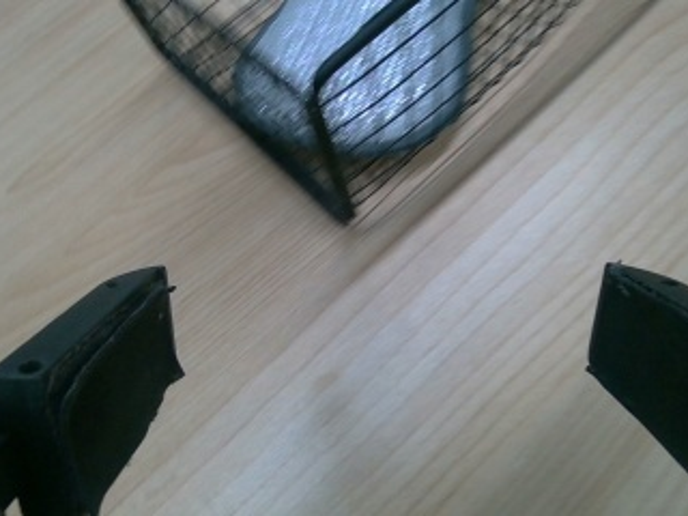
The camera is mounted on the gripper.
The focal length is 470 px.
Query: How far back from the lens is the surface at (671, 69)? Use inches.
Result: The depth is 7.5 in.
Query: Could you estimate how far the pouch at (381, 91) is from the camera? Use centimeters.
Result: 18.2 cm or so.
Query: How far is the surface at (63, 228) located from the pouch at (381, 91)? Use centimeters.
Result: Just about 15.8 cm.
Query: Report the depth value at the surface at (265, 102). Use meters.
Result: The surface at (265, 102) sits about 0.189 m away.
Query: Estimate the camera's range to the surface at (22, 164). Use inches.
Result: 9.2 in or so.
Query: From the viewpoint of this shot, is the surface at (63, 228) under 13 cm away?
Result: no
